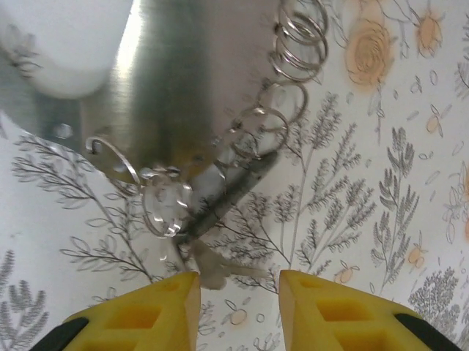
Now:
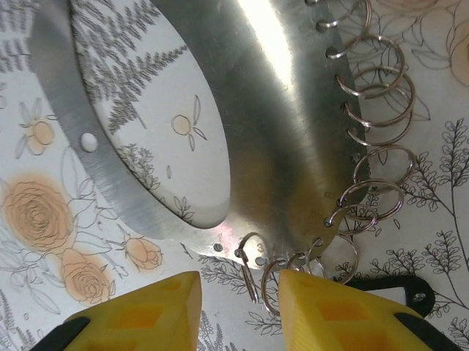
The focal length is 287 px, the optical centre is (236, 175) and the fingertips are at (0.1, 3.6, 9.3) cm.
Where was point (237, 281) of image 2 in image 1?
[72, 191]
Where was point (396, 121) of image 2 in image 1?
[306, 68]
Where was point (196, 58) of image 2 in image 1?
out of view
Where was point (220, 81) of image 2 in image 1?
out of view
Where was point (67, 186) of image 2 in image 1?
out of view
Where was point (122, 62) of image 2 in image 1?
out of view
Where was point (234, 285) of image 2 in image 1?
[64, 194]
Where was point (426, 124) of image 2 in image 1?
[317, 86]
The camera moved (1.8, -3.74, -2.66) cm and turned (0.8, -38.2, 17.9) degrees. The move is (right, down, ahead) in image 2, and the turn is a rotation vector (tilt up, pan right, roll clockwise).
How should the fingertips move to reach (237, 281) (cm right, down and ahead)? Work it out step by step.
Same point in image 1: (72, 191)
Lens distortion: small
Corrected for the turn = (72, 191) rotated by (-0.8, 38.2, -17.9) degrees = (288, 209)
Parallax in y = 209 - 281 = -72 px
Pixels from centre = 209 - 175 = 34 px
Depth = (focal length × move down - pixels from centre × move ahead) / parallax = (287 × (-3.74) - 34 × (-2.66)) / (-72) = (-1073.38 - (-90.44)) / (-72) = -982.94 / (-72) = 13.7 cm
Right of the camera = (x - centre x) × depth / focal length = (237 - 236) × 13.7 / 287 = 0.0 cm
Down from the camera = (y - centre y) × depth / focal length = (281 - 175) × 13.7 / 287 = 5.1 cm
From the fingertips = (right, down, depth) - fingertips = (0.0, 5.1, 13.7) - (0.1, 3.6, 9.3) = (-0.1, 1.5, 4.4) cm
Would closing now pinch that exact spot? no
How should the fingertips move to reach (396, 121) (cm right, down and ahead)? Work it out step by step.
Same point in image 1: (306, 68)
Lens distortion: small
Corrected for the turn = (306, 68) rotated by (-0.8, 38.2, -17.9) degrees = (525, -41)
Parallax in y = -41 - 121 = -162 px
Pixels from centre = -41 - 175 = -216 px
Depth = (focal length × move down - pixels from centre × move ahead) / parallax = (287 × (-3.74) - (-216) × (-2.66)) / (-162) = (-1073.38 - 574.56) / (-162) = -1647.94 / (-162) = 10.2 cm
Right of the camera = (x - centre x) × depth / focal length = (396 - 236) × 10.2 / 287 = 5.7 cm
Down from the camera = (y - centre y) × depth / focal length = (121 - 175) × 10.2 / 287 = -1.9 cm
From the fingertips = (right, down, depth) - fingertips = (5.7, -1.9, 10.2) - (0.1, 3.6, 9.3) = (5.6, -5.5, 0.9) cm
Would closing now pinch that exact spot? no
